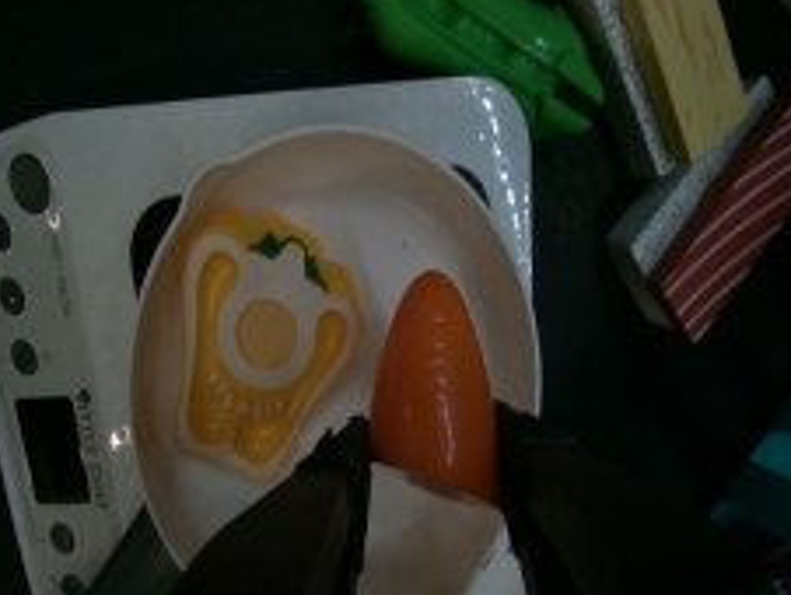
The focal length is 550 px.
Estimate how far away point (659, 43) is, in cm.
17.7
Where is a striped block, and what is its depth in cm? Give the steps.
Location: (750, 201)
Edge pixels: (710, 186), (776, 232)
Apparent size = sqrt((776 - 710)**2 + (232 - 186)**2) = 80 px
Actual size ~ 2.7 cm
Distance = focal length * actual size / apparent size = 550 * 2.7 / 80 = 18.6 cm
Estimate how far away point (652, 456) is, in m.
0.24
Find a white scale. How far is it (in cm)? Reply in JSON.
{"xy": [54, 208], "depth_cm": 16.9}
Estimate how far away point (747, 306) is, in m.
0.24
